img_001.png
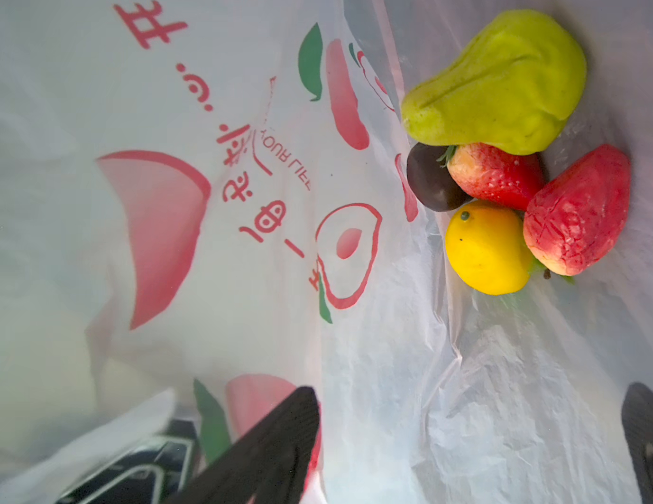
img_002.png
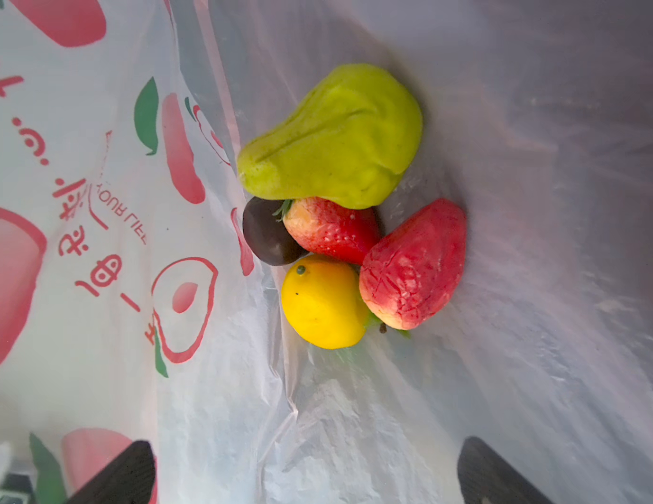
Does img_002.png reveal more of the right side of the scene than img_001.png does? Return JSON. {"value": "yes"}
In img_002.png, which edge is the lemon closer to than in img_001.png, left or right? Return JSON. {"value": "left"}
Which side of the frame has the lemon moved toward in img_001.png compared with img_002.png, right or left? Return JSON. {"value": "right"}
